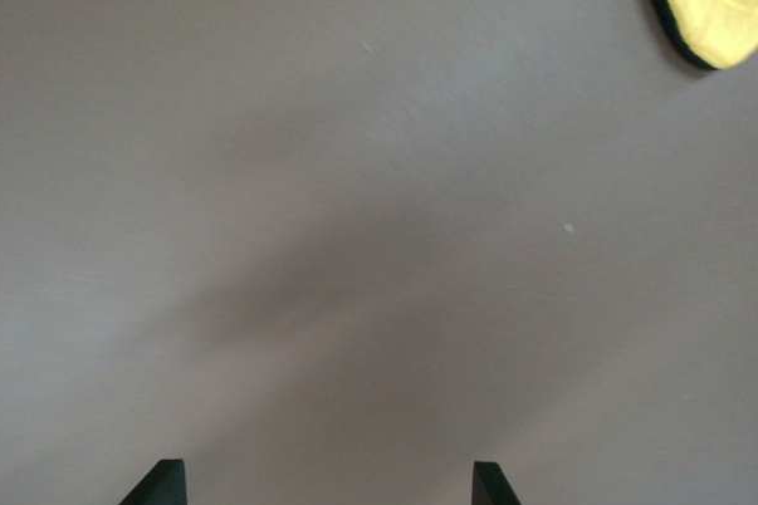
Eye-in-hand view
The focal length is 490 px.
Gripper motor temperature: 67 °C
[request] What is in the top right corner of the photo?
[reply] Part of a yellow object with a dark edge
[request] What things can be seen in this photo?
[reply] A plain greyish surface, part of a yellow object with a dark edge, and two dark gripper tips.
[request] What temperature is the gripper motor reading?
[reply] 67 °C
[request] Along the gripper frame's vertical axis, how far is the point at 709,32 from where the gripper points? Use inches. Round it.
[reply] 9 inches up
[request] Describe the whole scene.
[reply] The camera looks at a mostly bare, greyish surface with soft shadows and a few tiny pale specks. Part of a yellow object with a dark edge shows in the top right corner. Two dark gripper tips poke in at the bottom.
